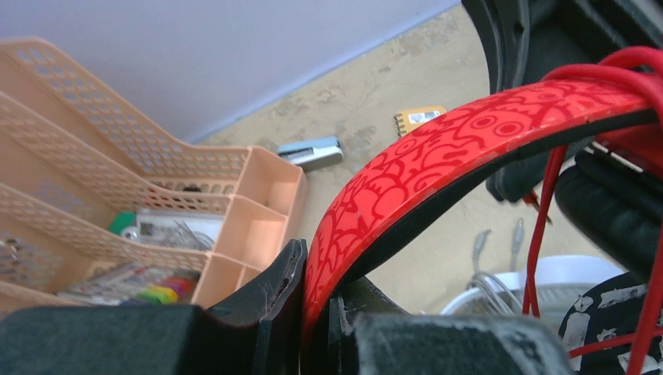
Prompt: How much distance separates the camera from the surface at (262,161)?
Options: 82 centimeters | 49 centimeters
Response: 49 centimeters

Prompt: Relative to the surface at (648,146), how far back does the surface at (432,46) sit?
Options: 57 centimeters | 36 centimeters
Response: 57 centimeters

Prompt: Let me know the depth of the surface at (515,18).
Options: 4 centimeters | 32 centimeters | 16 centimeters | 8 centimeters
Response: 16 centimeters

Prompt: Compute the norm of the vector from the surface at (515,18) to the surface at (616,144).
Options: 9 centimeters | 5 centimeters
Response: 9 centimeters

Prompt: Less than 100 centimeters between the lens and the surface at (177,173)?
Options: Yes | No
Response: Yes

Prompt: Out of the surface at (525,110) and the surface at (616,144), which one is the farther away?
Options: the surface at (525,110) | the surface at (616,144)
Response: the surface at (616,144)

Prompt: Estimate, in the real 3D scene, the distance from the surface at (262,161) to the surface at (432,46).
Options: 90 centimeters | 192 centimeters | 42 centimeters
Response: 42 centimeters

Prompt: If I drew a straight line from the surface at (648,146) to the surface at (525,110), how long would it be?
Options: 3 centimeters | 7 centimeters | 5 centimeters
Response: 5 centimeters

